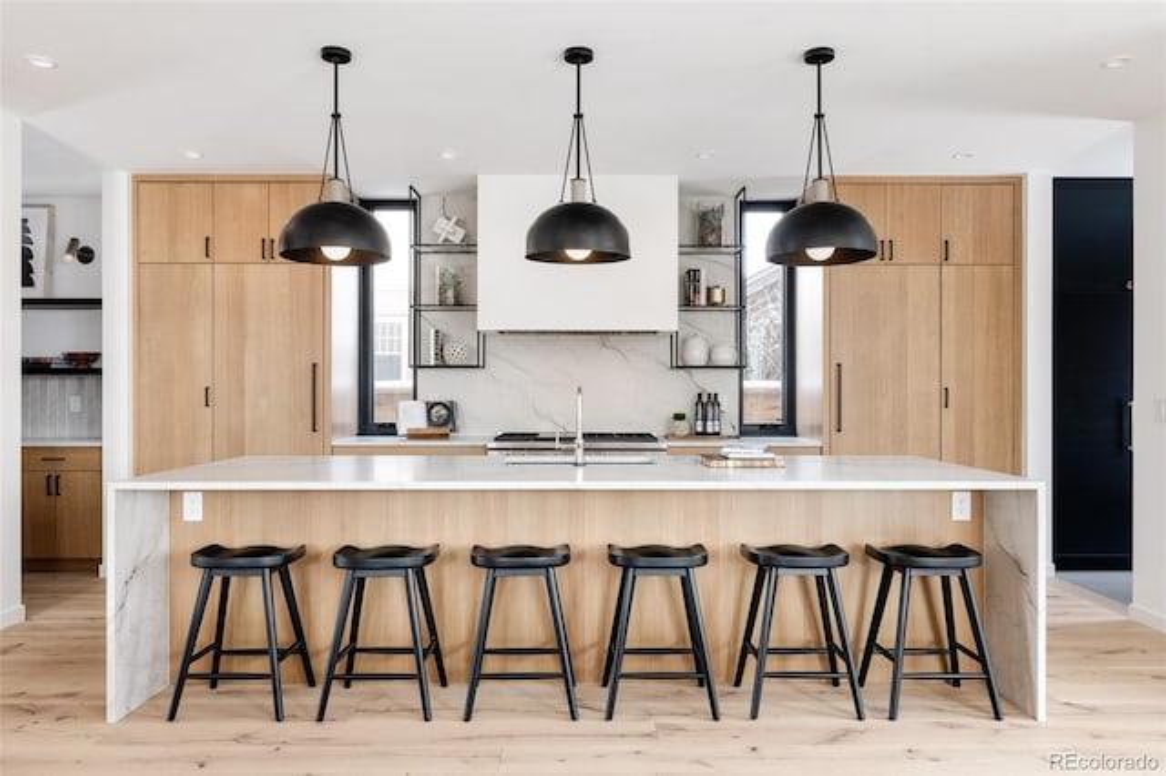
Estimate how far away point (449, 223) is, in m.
5.23
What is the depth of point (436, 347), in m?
5.28
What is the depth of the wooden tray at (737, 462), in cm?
313.1
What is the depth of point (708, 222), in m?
5.23
